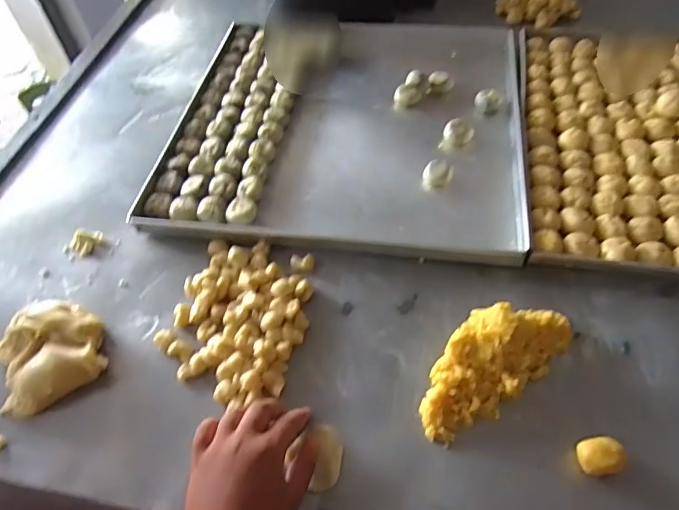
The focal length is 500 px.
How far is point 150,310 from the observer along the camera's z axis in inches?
23.78

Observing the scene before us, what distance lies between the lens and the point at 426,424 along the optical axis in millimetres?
492

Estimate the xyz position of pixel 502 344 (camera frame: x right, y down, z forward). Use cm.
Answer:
(16.4, 9.0, 50.2)

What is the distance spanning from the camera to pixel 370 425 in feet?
1.65

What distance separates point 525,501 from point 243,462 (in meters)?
0.26

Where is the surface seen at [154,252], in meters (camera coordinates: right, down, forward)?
(-0.241, -0.004, 0.651)

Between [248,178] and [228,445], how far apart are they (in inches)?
14.88

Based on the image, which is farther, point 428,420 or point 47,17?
point 47,17

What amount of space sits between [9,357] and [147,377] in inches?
6.29

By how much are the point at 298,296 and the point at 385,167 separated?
0.804 feet

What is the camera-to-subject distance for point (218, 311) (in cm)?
58.7

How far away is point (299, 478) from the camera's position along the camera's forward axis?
17.77 inches

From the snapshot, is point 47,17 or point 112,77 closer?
point 112,77

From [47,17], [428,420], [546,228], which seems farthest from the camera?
[47,17]

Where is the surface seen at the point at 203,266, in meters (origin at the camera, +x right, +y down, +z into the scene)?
(-0.172, 0.015, 0.634)

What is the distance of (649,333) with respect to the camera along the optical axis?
54.1 cm

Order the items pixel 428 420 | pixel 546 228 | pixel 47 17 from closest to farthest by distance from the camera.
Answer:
pixel 428 420 < pixel 546 228 < pixel 47 17

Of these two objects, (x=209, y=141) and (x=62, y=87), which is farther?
(x=62, y=87)

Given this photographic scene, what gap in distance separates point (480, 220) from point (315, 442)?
347mm

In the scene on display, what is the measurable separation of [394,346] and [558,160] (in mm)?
360

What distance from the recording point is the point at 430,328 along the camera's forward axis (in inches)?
22.21

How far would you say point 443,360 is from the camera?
514mm

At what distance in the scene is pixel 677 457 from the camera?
461 millimetres
